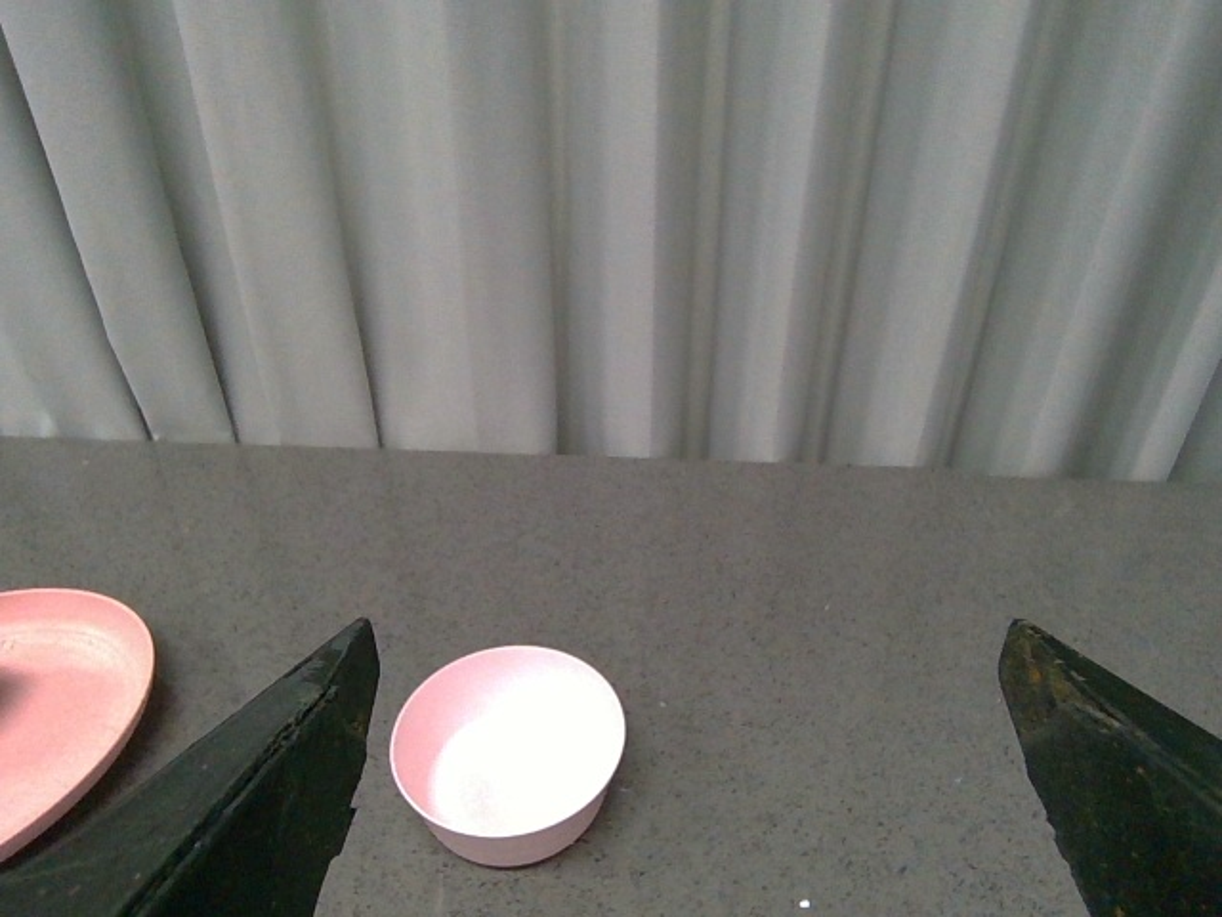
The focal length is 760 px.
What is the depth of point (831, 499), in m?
0.682
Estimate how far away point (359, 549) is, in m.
0.613
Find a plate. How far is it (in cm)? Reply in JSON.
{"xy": [73, 648], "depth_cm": 50.5}
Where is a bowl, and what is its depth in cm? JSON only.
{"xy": [506, 744], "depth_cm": 44.9}
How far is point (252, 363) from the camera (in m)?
0.717
